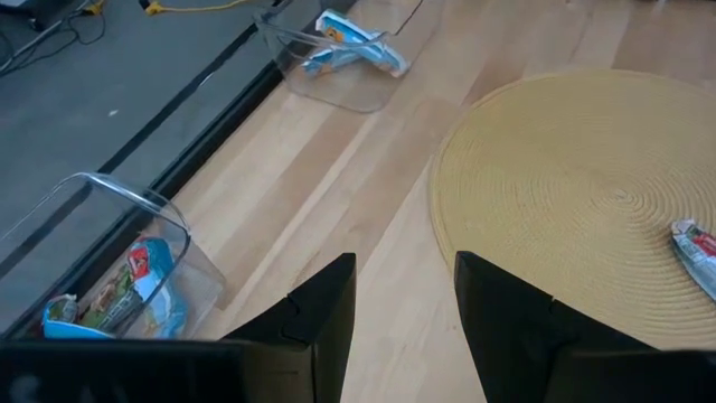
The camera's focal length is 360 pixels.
1. Depth reading at the spot at (602, 339) in feet? Return JSON.
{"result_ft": 0.2}
2. Tell me the distance from the camera to the spot at (134, 57). (in feet) Return JSON.
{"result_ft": 7.8}
3. In three-dimensional space, how far apart are the spot at (134, 57) and the spot at (319, 263) in feet? Return JSON.
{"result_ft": 8.8}
